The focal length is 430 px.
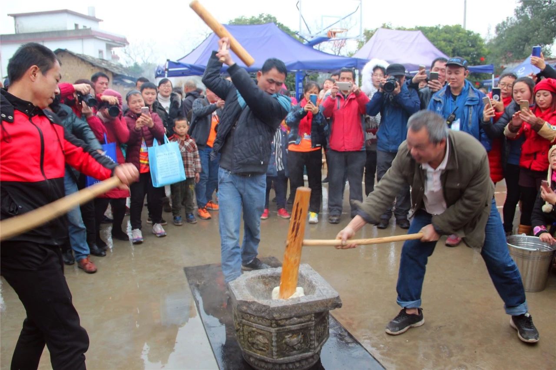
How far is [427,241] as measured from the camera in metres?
3.02

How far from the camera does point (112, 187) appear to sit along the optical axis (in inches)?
93.7

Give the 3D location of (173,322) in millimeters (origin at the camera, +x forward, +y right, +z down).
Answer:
(3348, -823, 1077)

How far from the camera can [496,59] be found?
20.9 m

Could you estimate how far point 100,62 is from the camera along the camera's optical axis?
19.1 metres

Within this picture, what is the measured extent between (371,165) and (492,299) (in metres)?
2.77

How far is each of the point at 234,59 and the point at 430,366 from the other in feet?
25.2

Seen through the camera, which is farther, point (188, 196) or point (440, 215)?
point (188, 196)

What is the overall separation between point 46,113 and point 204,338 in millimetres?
1851

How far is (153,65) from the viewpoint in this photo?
41.8m

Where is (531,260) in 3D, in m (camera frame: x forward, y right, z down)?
(3.72, 2.21, 0.66)

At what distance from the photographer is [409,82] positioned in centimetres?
534

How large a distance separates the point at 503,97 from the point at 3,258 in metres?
5.67

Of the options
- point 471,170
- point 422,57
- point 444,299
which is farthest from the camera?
point 422,57

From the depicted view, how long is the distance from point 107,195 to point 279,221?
231 cm

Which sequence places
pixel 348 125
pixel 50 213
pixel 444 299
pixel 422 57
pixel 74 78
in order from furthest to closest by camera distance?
1. pixel 74 78
2. pixel 422 57
3. pixel 348 125
4. pixel 444 299
5. pixel 50 213

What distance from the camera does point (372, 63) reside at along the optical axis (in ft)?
19.8

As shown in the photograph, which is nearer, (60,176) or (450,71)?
(60,176)

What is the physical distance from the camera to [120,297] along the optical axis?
376 cm

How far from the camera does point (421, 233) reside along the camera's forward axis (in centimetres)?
297

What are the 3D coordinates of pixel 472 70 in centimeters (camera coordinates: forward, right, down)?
(1287, 588, -346)

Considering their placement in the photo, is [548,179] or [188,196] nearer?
[548,179]

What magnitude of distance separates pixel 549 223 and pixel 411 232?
1.83 m
